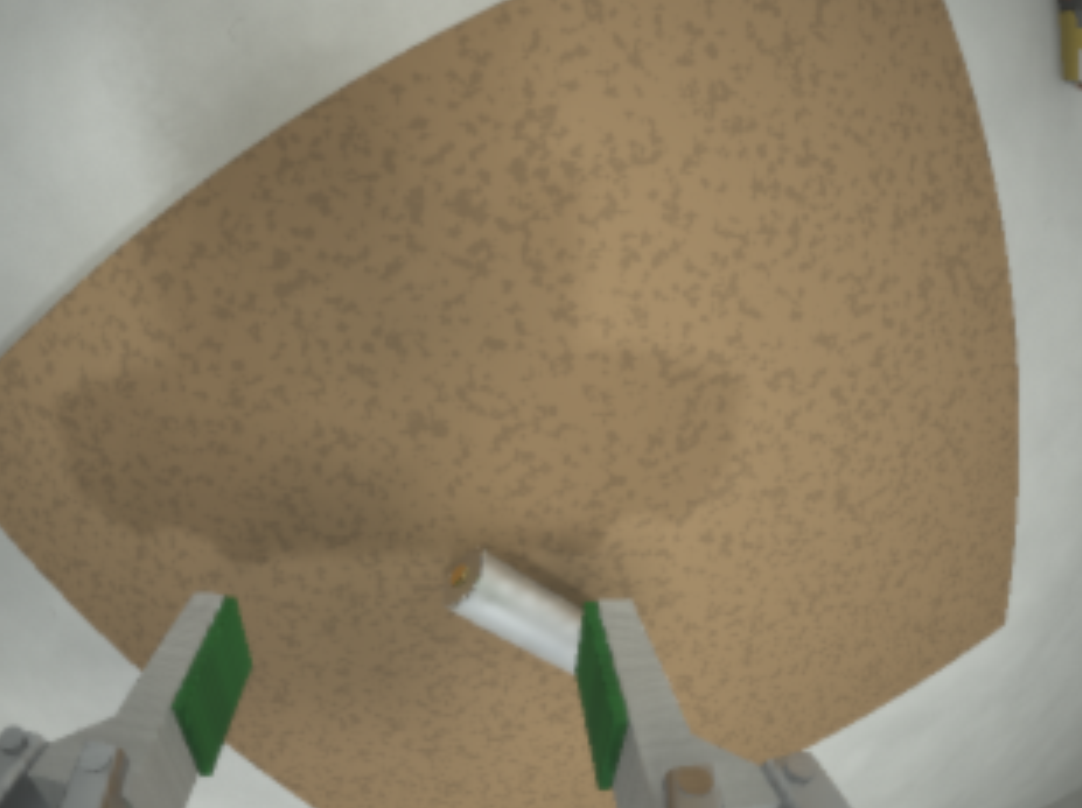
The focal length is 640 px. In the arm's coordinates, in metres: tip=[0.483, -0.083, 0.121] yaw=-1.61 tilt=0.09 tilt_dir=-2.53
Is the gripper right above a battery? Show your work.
Battery: at (512, 606)
Going straight down, the gripper lands at: (410, 548)
Offset right in the picture ≈ 0.020 m
Offset up in the picture ≈ -0.005 m
Picture right, in the arm's axes = (cos(yaw), sin(yaw)) = (cos(-1.61), sin(-1.61)) = (-0.039, -0.999)
Picture up, in the arm's axes = (-sin(yaw), cos(yaw)) = (0.999, -0.039)
Move = offset right * picture right + offset up * picture up = 0.020 * (-0.039, -0.999) + (-0.005) * (0.999, -0.039) = (-0.006, -0.020) m
New position = tip + move = (0.483, -0.083) + (-0.006, -0.020) = (0.477, -0.103) m
Distance to move = sqrt((-0.006)^2 + (-0.020)^2) = 0.021 m
Lined up (within 0.02 m)? 0.021 >= 0.02, so no
